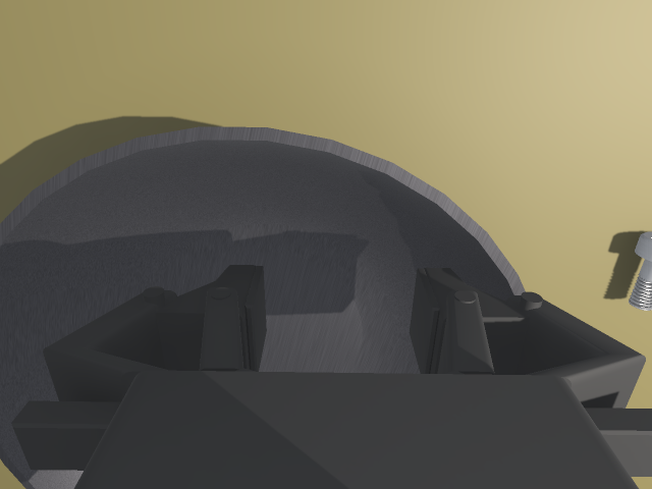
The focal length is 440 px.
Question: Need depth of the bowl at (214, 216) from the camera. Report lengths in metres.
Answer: ~0.149 meters

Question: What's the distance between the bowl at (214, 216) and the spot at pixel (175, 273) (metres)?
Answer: ~0.030 meters

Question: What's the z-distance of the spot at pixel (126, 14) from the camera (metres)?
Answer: ~0.133 meters

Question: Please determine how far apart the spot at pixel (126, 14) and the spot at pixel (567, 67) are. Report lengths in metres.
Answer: ~0.136 meters

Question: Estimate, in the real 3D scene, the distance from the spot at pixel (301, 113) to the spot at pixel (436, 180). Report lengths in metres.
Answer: ~0.051 meters

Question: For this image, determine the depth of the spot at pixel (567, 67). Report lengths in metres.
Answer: ~0.137 meters

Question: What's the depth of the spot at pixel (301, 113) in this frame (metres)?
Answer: ~0.144 meters

